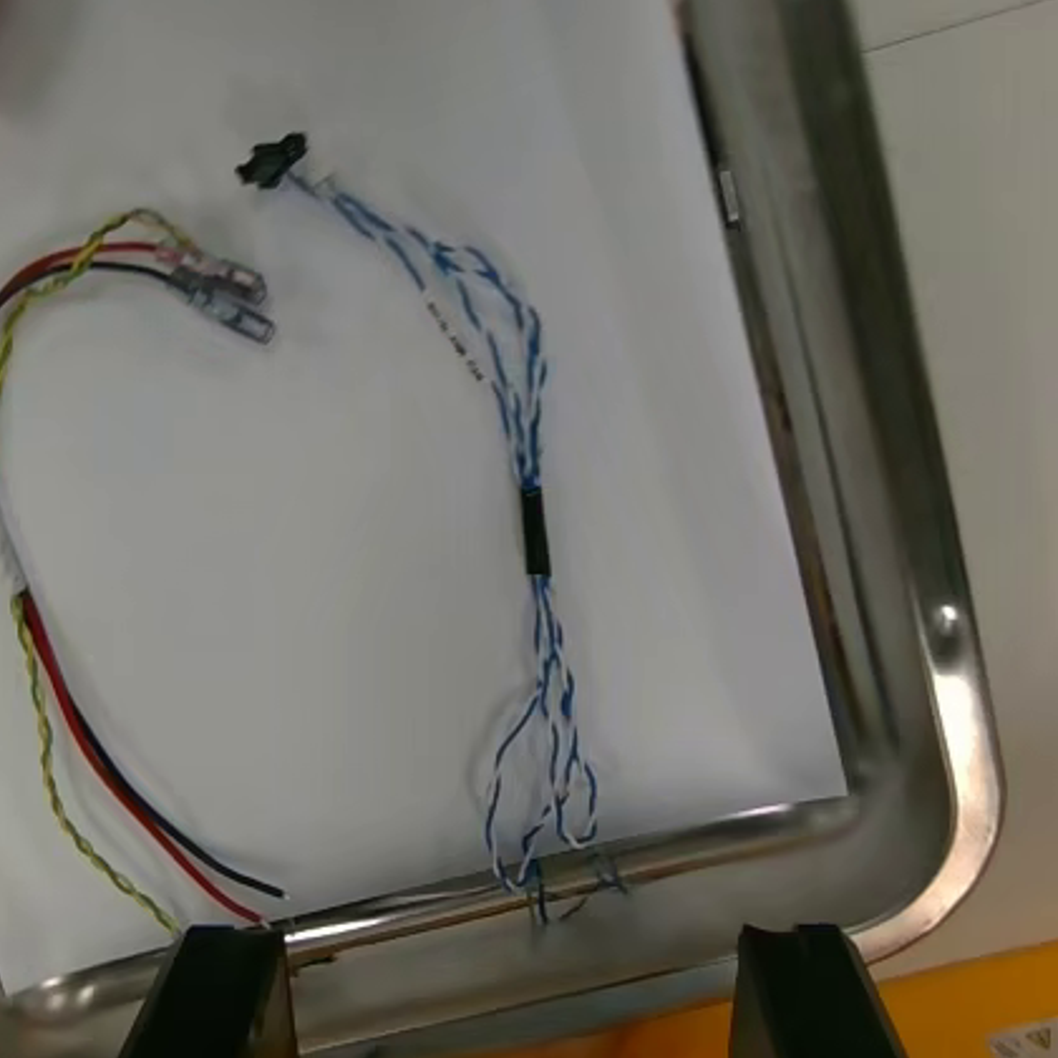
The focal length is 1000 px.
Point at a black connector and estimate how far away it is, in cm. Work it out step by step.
Position in the image: (265, 162)
Endpoints: (249, 185), (296, 133)
Size in pixels = sqrt((296 - 249)**2 + (185 - 133)**2) = 70 px
True size ~ 1.4 cm
Depth = focal length * true size / size in pixels = 1000 * 1.4 / 70 = 20.0 cm
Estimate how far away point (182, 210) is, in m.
0.200
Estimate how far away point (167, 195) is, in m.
0.199
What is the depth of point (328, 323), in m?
0.206
